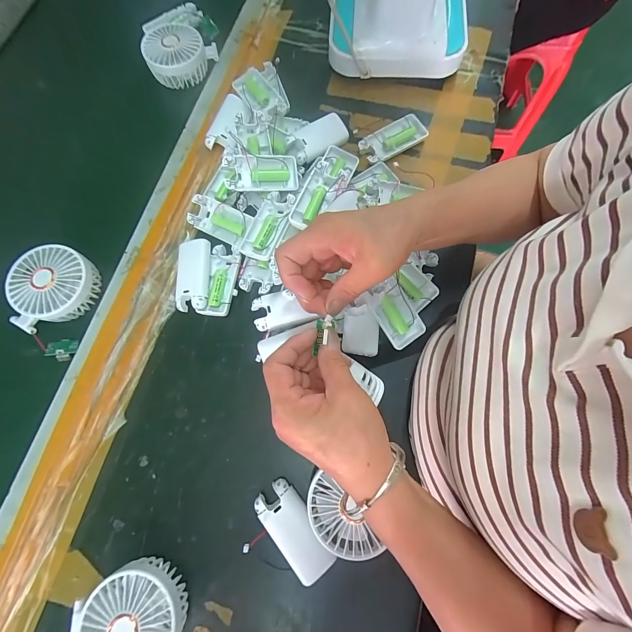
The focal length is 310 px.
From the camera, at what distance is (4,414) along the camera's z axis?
0.475 m

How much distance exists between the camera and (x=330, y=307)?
9.85 inches

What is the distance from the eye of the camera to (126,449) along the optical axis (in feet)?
1.149

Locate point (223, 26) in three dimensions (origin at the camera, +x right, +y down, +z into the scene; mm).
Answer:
(-206, -644, 681)

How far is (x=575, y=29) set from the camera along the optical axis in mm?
875

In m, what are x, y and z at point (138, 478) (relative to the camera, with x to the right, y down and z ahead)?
(-0.199, 0.182, 0.342)

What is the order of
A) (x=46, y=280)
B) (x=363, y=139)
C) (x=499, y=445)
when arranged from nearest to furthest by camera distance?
1. (x=499, y=445)
2. (x=46, y=280)
3. (x=363, y=139)

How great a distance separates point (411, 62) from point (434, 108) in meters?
0.070

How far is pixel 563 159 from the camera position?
0.845 ft

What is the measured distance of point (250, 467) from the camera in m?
0.341

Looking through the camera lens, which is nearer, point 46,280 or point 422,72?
point 46,280

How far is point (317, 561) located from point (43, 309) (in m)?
0.398

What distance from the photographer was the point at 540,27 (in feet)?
2.704

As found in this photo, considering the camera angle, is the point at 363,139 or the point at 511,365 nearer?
the point at 511,365

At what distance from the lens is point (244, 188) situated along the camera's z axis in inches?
15.55

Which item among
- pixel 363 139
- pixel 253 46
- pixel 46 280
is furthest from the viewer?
pixel 253 46

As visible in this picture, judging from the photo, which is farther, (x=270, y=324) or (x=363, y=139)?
(x=363, y=139)

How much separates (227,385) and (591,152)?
396mm

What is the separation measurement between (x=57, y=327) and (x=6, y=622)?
0.970 ft

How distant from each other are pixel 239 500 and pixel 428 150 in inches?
20.21

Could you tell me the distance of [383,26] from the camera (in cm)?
42.0

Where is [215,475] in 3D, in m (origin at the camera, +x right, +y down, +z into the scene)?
(-0.112, 0.178, 0.341)

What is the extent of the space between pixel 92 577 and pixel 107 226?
993 mm
